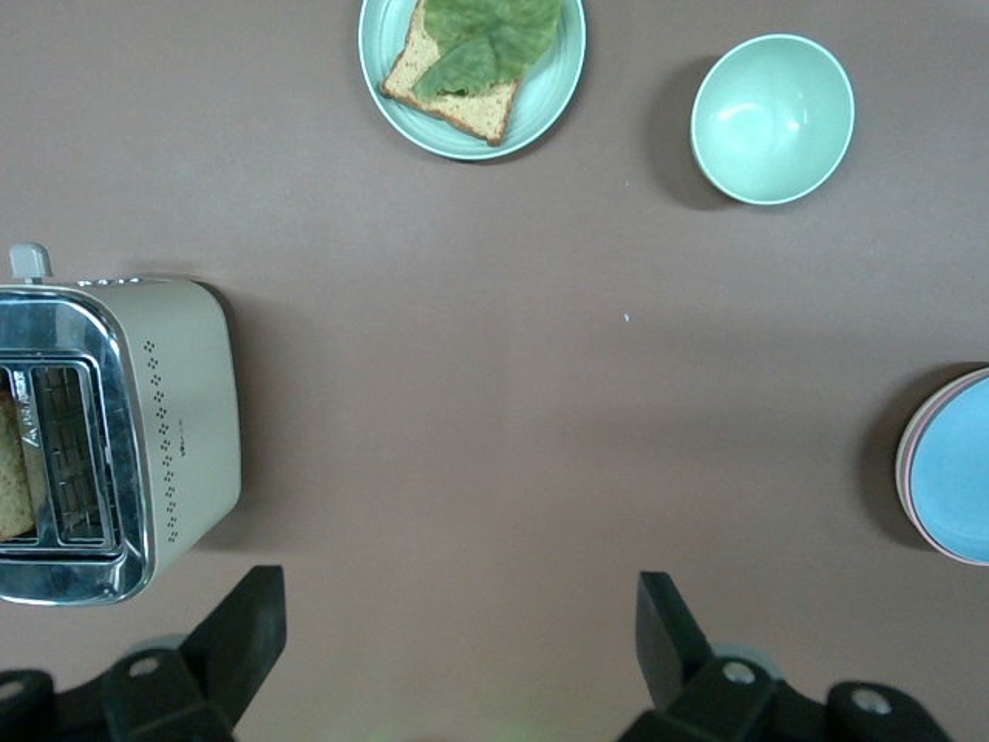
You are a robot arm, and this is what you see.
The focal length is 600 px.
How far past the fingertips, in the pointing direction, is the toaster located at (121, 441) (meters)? 0.280
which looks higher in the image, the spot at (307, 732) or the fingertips the fingertips
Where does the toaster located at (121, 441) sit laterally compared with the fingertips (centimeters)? left: 27.3
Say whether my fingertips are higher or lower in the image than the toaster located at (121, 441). lower
